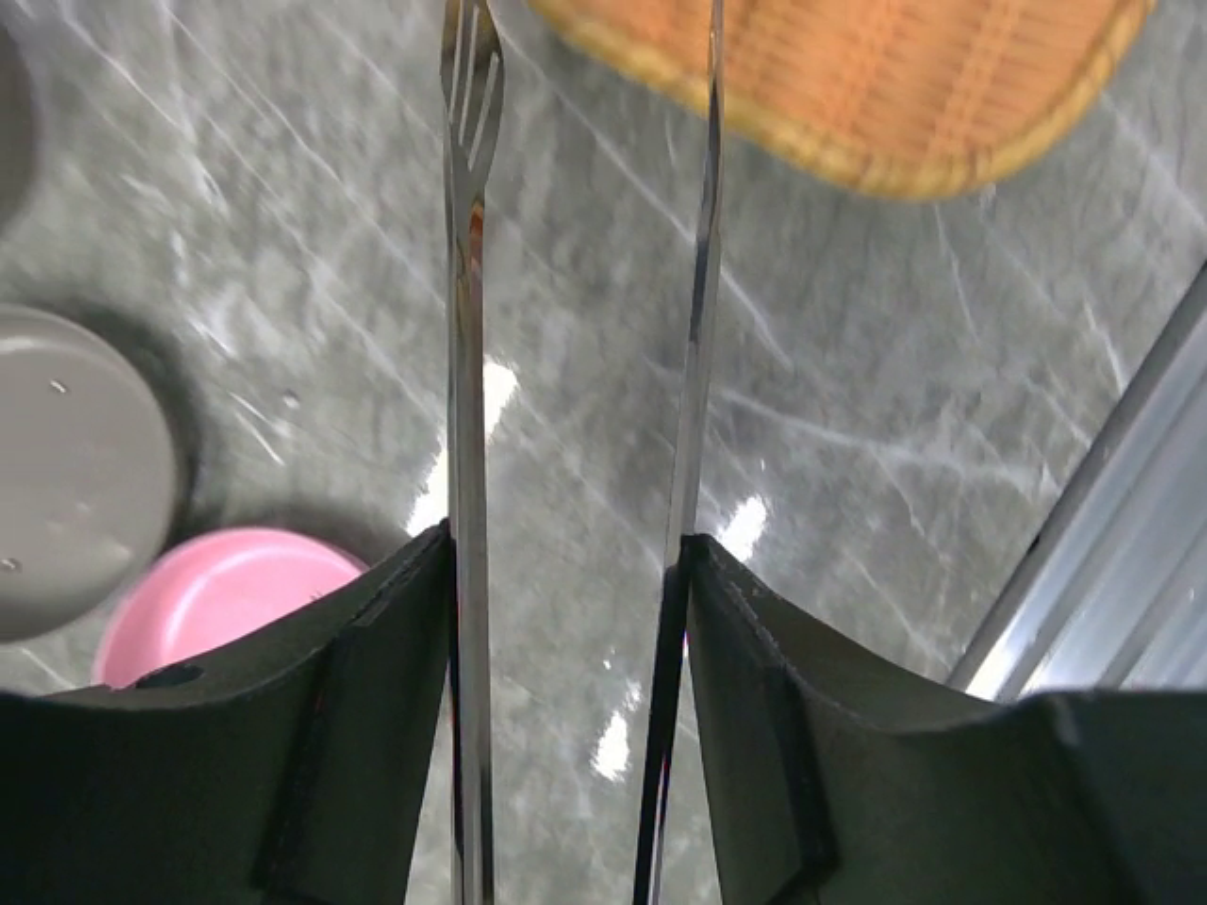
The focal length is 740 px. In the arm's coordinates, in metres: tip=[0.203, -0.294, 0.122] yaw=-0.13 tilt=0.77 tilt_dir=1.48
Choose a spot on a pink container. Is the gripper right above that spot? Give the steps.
Pink container: pixel (229, 583)
Spot straight below the gripper: (599, 473)
Gap right in the image ≈ -0.133 m
Gap up in the image ≈ -0.042 m
Image right, in the arm's axes = (cos(yaw), sin(yaw)) = (cos(-0.13), sin(-0.13)) = (0.992, -0.130)
Image up, in the arm's axes = (-sin(yaw), cos(yaw)) = (0.130, 0.992)
Move = gap right × image right + gap up × image up = -0.133 × (0.992, -0.130) + (-0.042) × (0.130, 0.992) = (-0.137, -0.024) m
Goal = tip + move = (0.203, -0.294) + (-0.137, -0.024) = (0.066, -0.318) m
Length of the move = √((-0.137)² + (-0.024)²) = 0.139 m
Lined up (within 0.02 m)? 0.139 ≥ 0.02, so no
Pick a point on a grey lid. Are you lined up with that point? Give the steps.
Grey lid: pixel (89, 466)
Spot straight below the gripper: (599, 473)
Gap right in the image ≈ -0.185 m
Gap up in the image ≈ 0.000 m
Image right, in the arm's axes = (cos(yaw), sin(yaw)) = (cos(-0.13), sin(-0.13)) = (0.992, -0.130)
Image up, in the arm's axes = (-sin(yaw), cos(yaw)) = (0.130, 0.992)
Move = gap right × image right + gap up × image up = -0.185 × (0.992, -0.130) + 0.000 × (0.130, 0.992) = (-0.184, 0.024) m
Goal = tip + move = (0.203, -0.294) + (-0.184, 0.024) = (0.019, -0.270) m
Length of the move = √((-0.184)² + 0.024²) = 0.186 m
Lined up (within 0.02 m)? 0.186 ≥ 0.02, so no
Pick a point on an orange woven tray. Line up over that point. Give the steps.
Orange woven tray: pixel (898, 98)
Spot straight below the gripper: (599, 473)
Gap right in the image ≈ 0.090 m
Gap up in the image ≈ 0.119 m
Image right, in the arm's axes = (cos(yaw), sin(yaw)) = (cos(-0.13), sin(-0.13)) = (0.992, -0.130)
Image up, in the arm's axes = (-sin(yaw), cos(yaw)) = (0.130, 0.992)
Move = gap right × image right + gap up × image up = 0.090 × (0.992, -0.130) + 0.119 × (0.130, 0.992) = (0.105, 0.106) m
Goal = tip + move = (0.203, -0.294) + (0.105, 0.106) = (0.308, -0.188) m
Length of the move = √(0.105² + 0.106²) = 0.149 m
Lined up already (within 0.02 m)? 0.149 ≥ 0.02, so no
